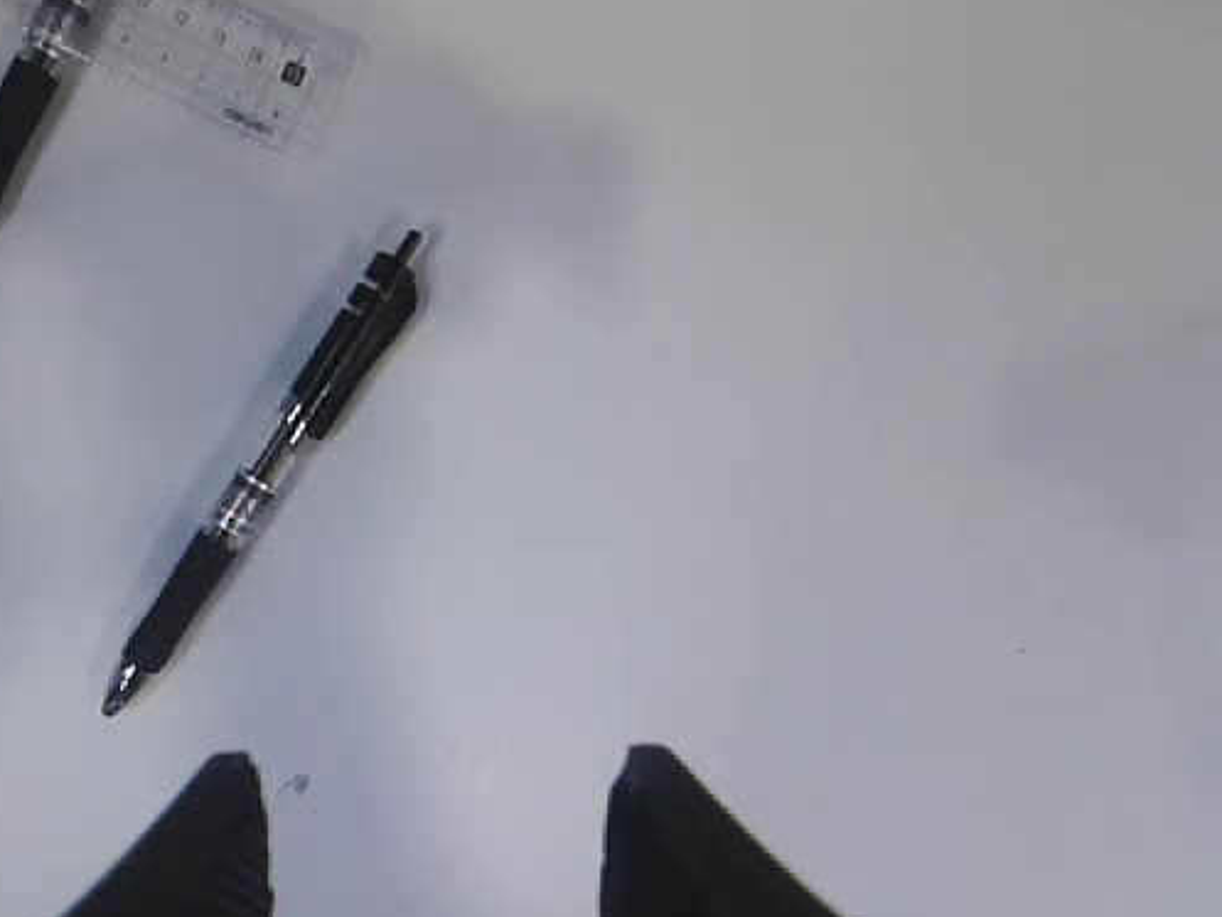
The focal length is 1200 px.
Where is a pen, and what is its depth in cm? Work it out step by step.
Location: (382, 301)
Opposite edges: (108, 714), (412, 257)
Span in pixels = sqrt((412 - 108)^2 + (714 - 257)^2) = 549 px
Physical span: about 14.1 cm
Distance from the camera = focal length * physical span / span in pixels = 1200 * 14.1 / 549 = 30.8 cm
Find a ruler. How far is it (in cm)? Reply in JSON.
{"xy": [252, 62], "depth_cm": 29.9}
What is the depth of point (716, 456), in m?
0.32
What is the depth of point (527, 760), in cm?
32.4
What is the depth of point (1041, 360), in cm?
31.5
